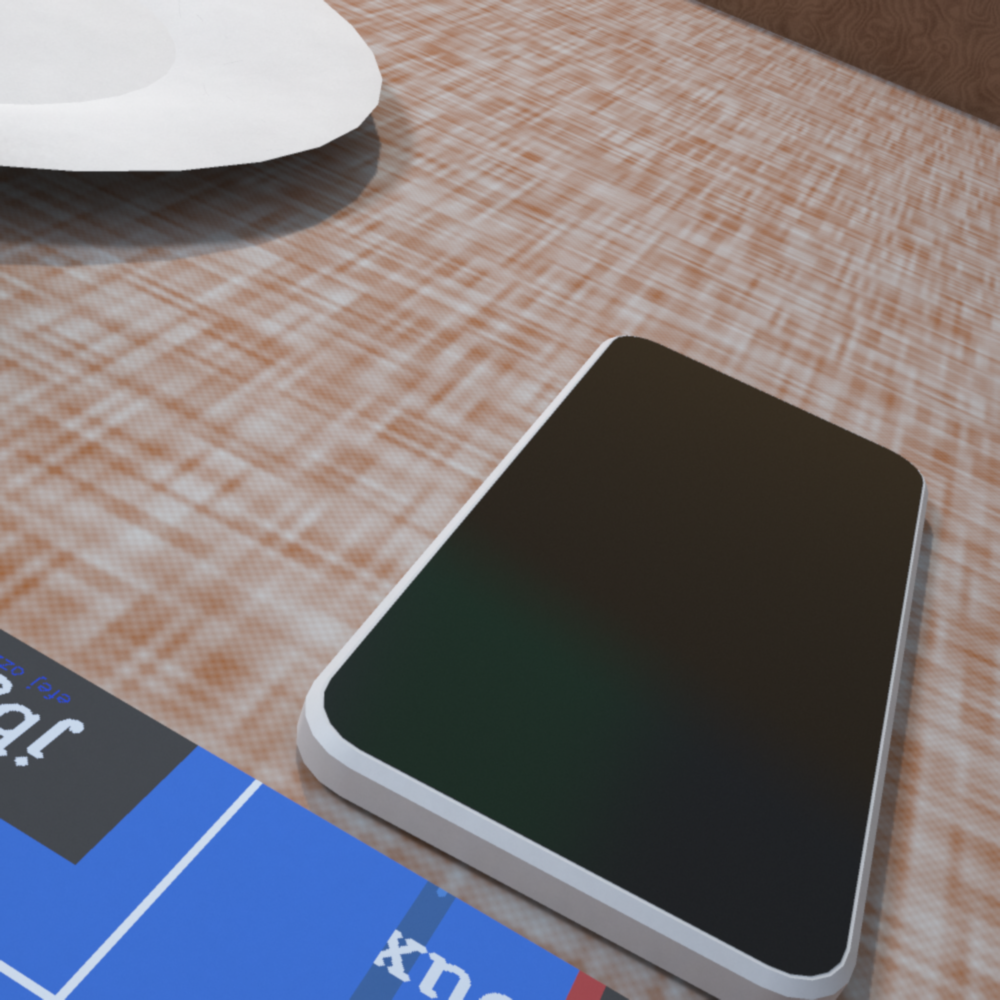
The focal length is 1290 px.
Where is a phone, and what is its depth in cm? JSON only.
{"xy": [651, 674], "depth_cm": 18.8}
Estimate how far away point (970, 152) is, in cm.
59.2
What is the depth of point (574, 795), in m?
0.16
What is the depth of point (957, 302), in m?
0.40
